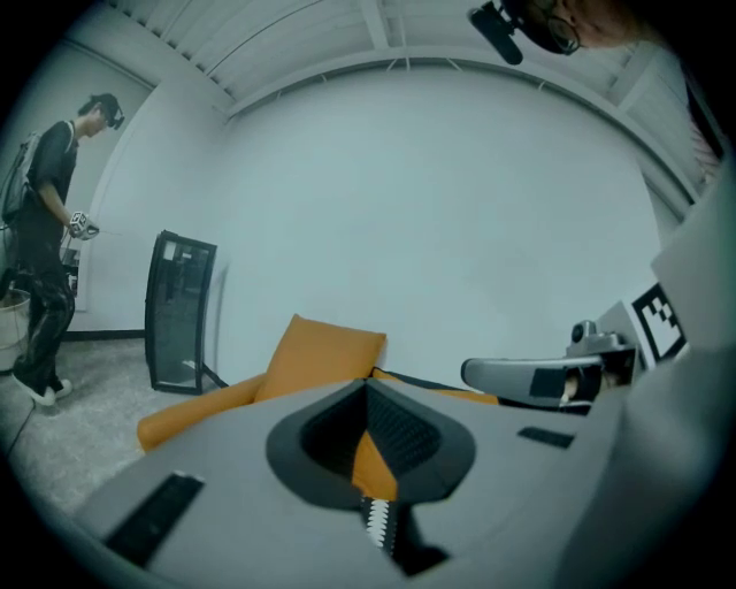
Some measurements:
### I need to know: is the orange cushion at column 322, row 352 over 40 centimetres from the camera?
yes

### distance camera point column 278, row 235
86.1 centimetres

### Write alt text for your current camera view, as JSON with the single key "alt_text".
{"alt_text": "Fisheye view past a grey gripper towards an orange cushion in a white room, with a person in dark clothes standing at the left."}

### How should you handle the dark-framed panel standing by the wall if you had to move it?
Gently, keeping it upright

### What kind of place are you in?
A white-walled indoor room

### Find the real distance, not the image one, between point column 369, row 275 and the orange cushion at column 322, row 352.
35.7 centimetres

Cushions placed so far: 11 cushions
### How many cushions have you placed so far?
11 cushions

